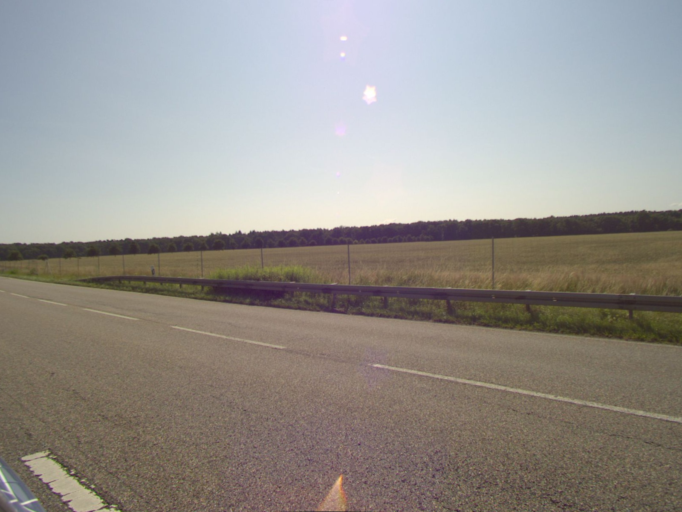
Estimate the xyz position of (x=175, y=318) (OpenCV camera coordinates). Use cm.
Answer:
(-477, 173, 1213)

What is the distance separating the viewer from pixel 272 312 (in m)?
13.1

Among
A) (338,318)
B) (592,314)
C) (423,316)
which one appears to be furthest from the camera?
(338,318)

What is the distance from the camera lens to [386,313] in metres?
11.5

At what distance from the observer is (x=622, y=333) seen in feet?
26.9

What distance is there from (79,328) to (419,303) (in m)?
8.76

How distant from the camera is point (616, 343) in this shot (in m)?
7.77

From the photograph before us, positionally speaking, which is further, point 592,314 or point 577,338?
point 592,314

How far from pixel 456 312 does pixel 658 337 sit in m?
4.11

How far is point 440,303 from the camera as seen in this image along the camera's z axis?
37.4 feet

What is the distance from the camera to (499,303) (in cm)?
1006

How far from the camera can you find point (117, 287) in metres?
23.6

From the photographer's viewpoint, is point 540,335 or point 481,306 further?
point 481,306

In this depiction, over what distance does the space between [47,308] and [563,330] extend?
53.0ft

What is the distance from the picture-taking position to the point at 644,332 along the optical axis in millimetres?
8050

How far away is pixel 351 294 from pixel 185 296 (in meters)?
8.88

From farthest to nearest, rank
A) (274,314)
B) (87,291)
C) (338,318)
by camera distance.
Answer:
(87,291) → (274,314) → (338,318)

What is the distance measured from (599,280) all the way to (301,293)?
10.4 m

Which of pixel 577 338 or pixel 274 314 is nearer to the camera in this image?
pixel 577 338

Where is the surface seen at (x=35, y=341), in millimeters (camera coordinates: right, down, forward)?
(-6142, 1677, 8401)

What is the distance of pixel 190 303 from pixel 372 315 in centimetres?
845

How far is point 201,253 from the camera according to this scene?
71.5 ft

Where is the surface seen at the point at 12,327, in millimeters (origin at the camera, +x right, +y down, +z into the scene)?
(-8224, 1738, 10471)
